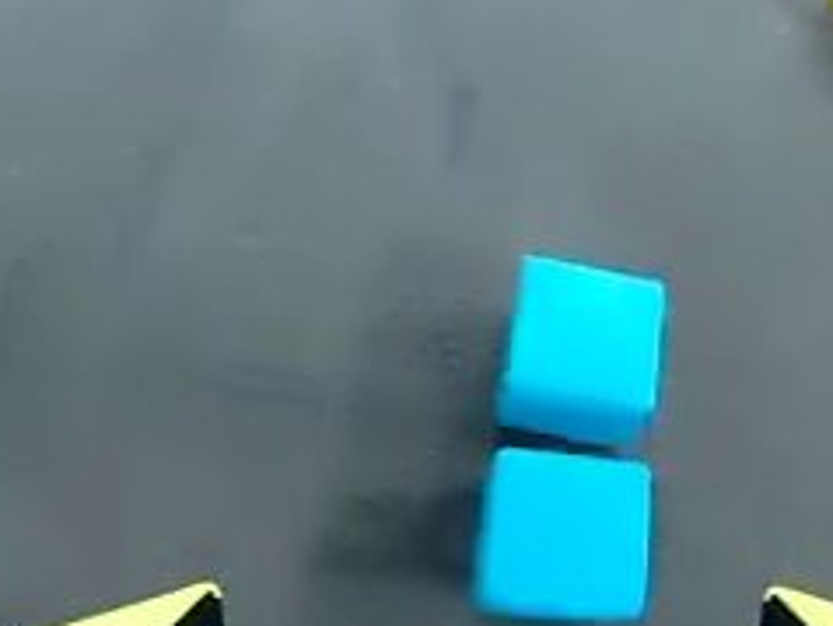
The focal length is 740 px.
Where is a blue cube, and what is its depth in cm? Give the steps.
Pixel: (568, 515)
Opposite edges: (483, 530), (647, 544)
Size in the image = sqrt((647 - 483)^2 + (544 - 530)^2) = 165 px
Physical size: about 3.1 cm
Depth = focal length * physical size / size in the image = 740 * 3.1 / 165 = 13.9 cm
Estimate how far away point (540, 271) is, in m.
0.15
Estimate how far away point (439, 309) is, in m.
0.18
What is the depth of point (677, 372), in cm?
18.1
